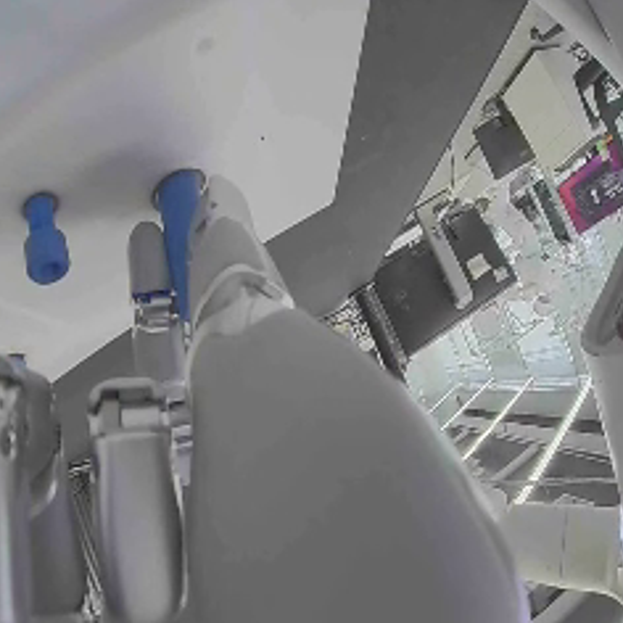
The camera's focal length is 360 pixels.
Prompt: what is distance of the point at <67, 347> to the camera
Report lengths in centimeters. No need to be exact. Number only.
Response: 18

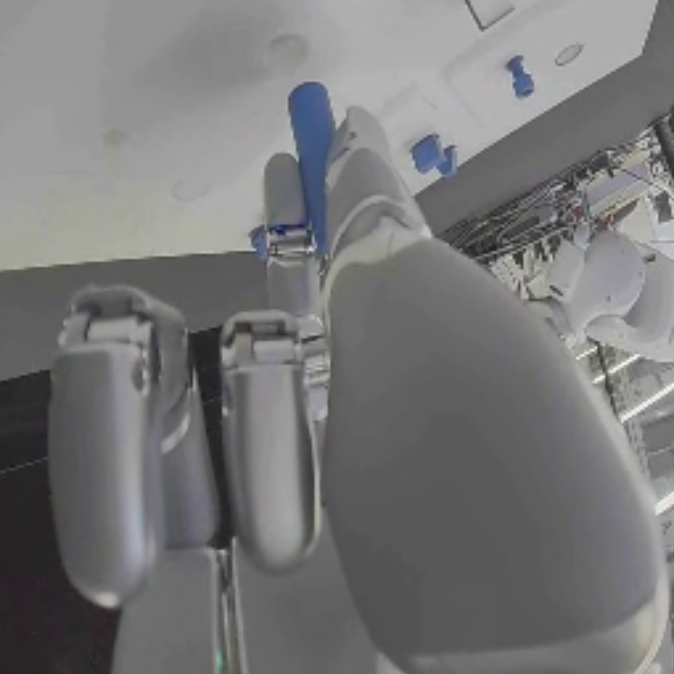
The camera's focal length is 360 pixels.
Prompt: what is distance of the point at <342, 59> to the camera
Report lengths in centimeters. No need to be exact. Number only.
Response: 15

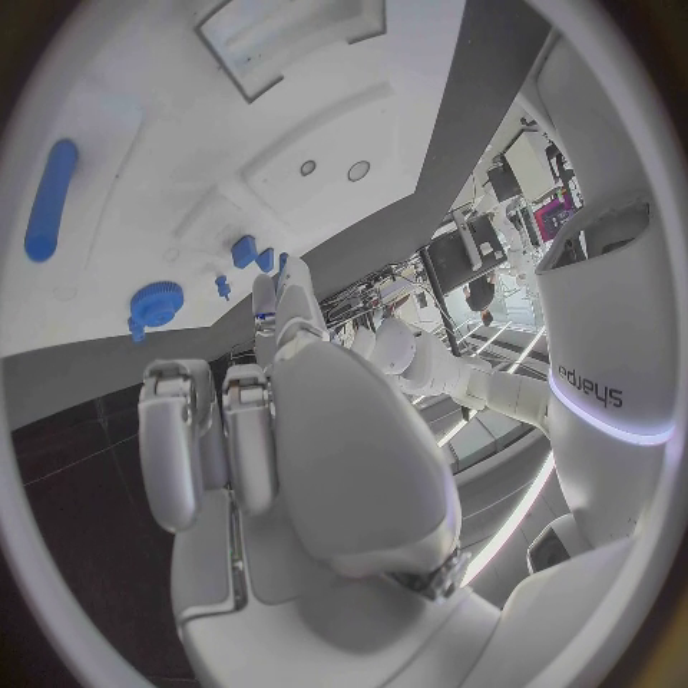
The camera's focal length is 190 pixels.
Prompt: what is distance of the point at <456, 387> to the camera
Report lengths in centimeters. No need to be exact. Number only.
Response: 43

